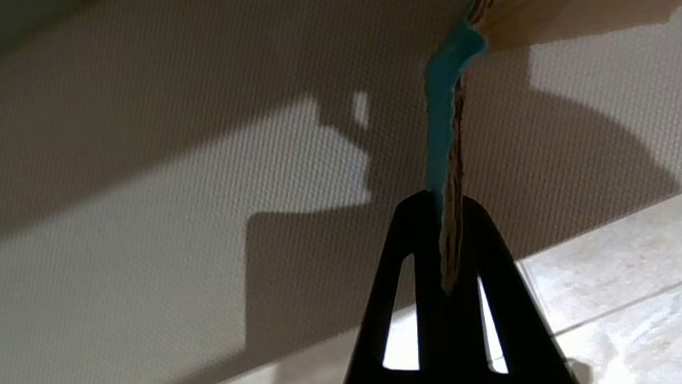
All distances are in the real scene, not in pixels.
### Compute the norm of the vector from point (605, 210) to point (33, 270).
15.4 cm.

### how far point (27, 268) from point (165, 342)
4.3 cm.

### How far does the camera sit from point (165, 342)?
14.6 cm.

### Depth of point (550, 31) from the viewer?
12.9 cm.

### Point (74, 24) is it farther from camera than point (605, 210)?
Yep.

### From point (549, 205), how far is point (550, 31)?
4.3 cm.

